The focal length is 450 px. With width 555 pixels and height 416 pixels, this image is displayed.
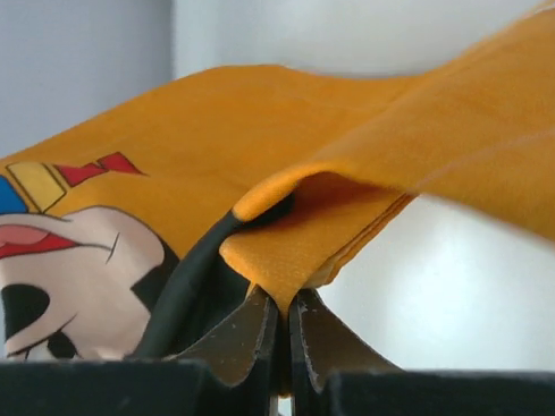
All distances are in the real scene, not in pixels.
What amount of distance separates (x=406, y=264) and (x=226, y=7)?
46.3 centimetres

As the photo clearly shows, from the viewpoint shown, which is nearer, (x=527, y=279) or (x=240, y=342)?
(x=240, y=342)

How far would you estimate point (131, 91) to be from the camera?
2.853ft

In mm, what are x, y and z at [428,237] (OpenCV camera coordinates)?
(155, 30, 449)

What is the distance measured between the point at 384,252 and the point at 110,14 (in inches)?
26.27

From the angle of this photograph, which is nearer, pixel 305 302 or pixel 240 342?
pixel 240 342

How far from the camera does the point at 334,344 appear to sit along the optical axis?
8.1 centimetres

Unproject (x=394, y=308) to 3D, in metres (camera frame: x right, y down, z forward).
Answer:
(0.131, 0.113, 0.493)

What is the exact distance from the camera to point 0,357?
0.816 metres

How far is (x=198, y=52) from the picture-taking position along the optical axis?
0.738 m

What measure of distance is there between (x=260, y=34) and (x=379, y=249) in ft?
1.116

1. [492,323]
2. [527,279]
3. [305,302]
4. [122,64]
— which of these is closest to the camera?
[305,302]

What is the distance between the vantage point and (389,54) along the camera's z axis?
1.516ft

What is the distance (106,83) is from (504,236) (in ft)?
2.411

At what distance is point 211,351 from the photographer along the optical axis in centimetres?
7.7

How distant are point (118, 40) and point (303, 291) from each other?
0.850 metres

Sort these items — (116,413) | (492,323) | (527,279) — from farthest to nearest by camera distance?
(492,323) → (527,279) → (116,413)

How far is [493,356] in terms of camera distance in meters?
0.412

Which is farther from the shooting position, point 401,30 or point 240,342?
point 401,30

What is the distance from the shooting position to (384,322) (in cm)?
50.7

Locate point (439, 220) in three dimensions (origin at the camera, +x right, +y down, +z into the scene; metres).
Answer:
(0.163, 0.013, 0.438)

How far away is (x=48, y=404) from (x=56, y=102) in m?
0.866

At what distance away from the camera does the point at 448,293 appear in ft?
1.444
